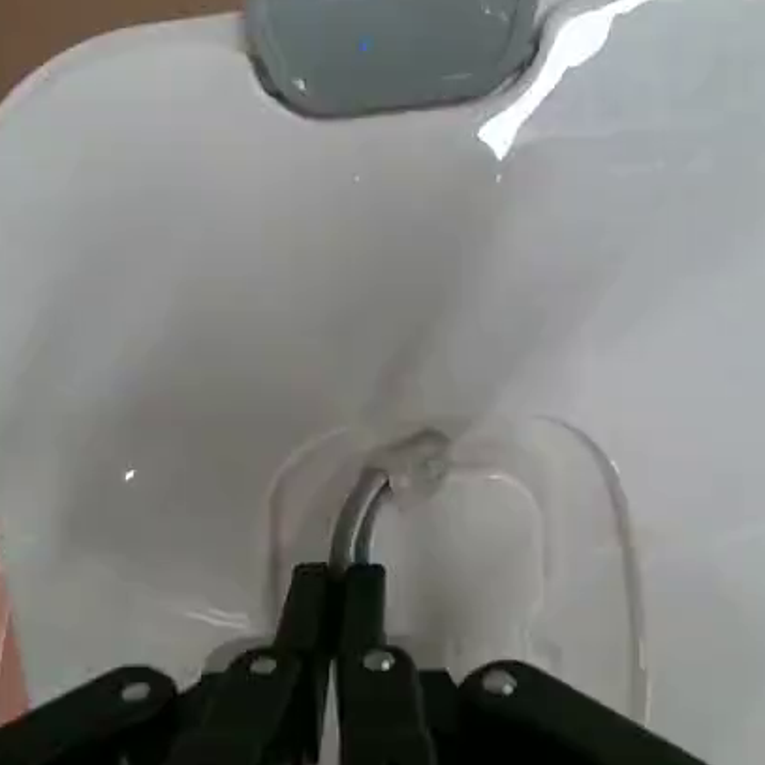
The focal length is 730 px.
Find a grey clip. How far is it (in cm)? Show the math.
Position in the image: (425, 36)
Edge pixels: (256, 59), (532, 22)
Apparent size = sqrt((532 - 256)^2 + (59 - 22)^2) = 278 px
True size: about 6.0 cm
Distance from the camera = focal length * true size / apparent size = 730 * 6.0 / 278 = 15.8 cm
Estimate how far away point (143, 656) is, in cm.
17.3
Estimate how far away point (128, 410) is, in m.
0.171
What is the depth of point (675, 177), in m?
0.168
